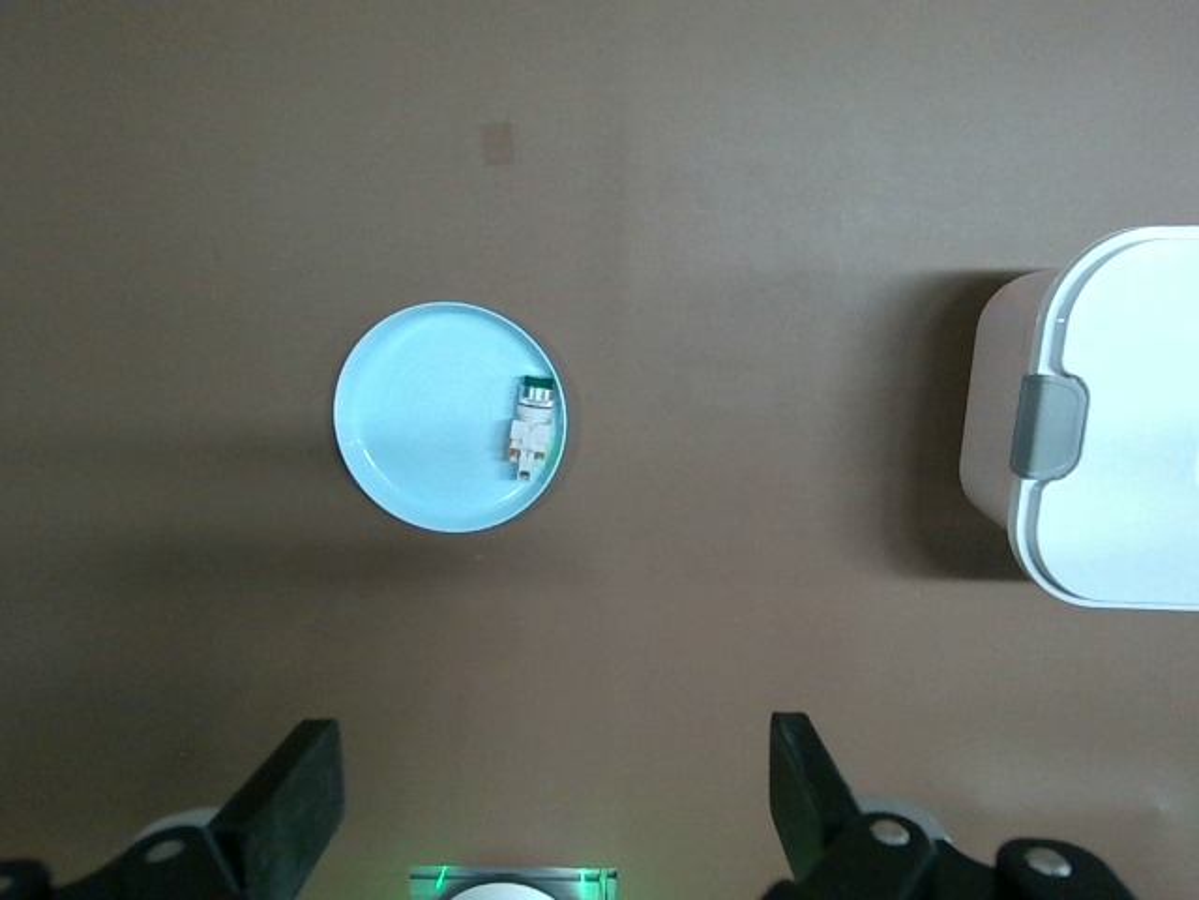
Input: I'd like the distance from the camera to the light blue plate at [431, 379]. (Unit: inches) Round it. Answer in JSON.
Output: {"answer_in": 23}
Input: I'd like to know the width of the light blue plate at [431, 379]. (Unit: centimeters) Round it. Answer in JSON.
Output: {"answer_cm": 19}
